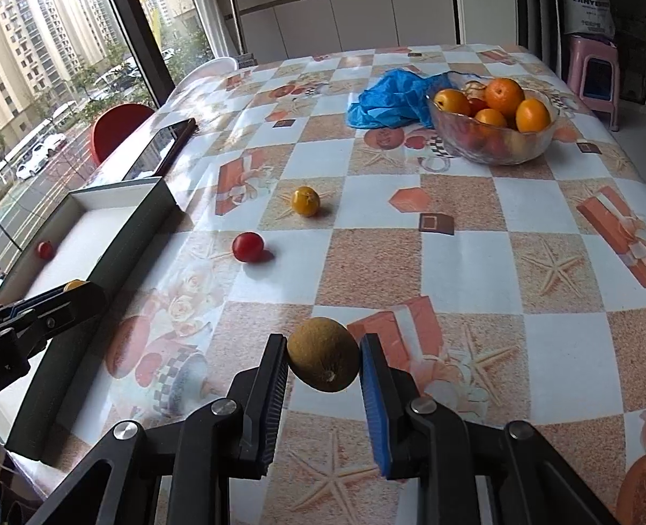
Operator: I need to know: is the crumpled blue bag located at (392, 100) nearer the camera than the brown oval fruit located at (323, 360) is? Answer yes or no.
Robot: no
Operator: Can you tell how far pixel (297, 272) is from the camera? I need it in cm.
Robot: 22.4 cm
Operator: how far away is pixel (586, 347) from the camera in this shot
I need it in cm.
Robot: 14.2 cm
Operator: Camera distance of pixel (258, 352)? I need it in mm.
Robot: 190 mm
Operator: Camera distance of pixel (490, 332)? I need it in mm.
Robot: 166 mm
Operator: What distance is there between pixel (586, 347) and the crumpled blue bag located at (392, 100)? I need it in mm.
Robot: 291 mm
